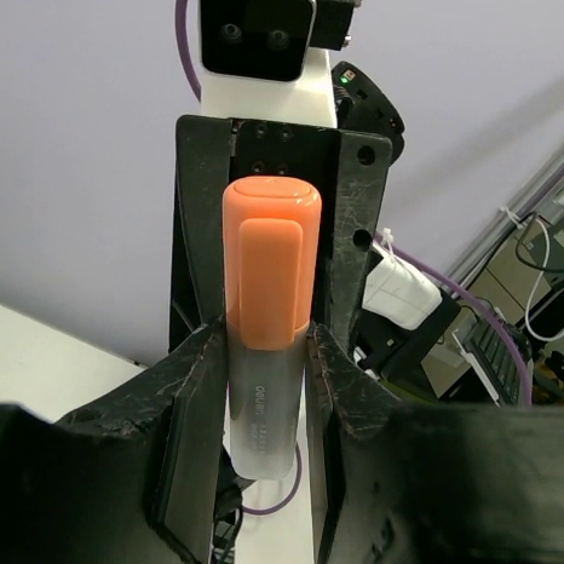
How far back from the lens is the orange highlighter at (270,212)?
Options: 31 centimeters | 11 centimeters | 18 centimeters
Answer: 11 centimeters
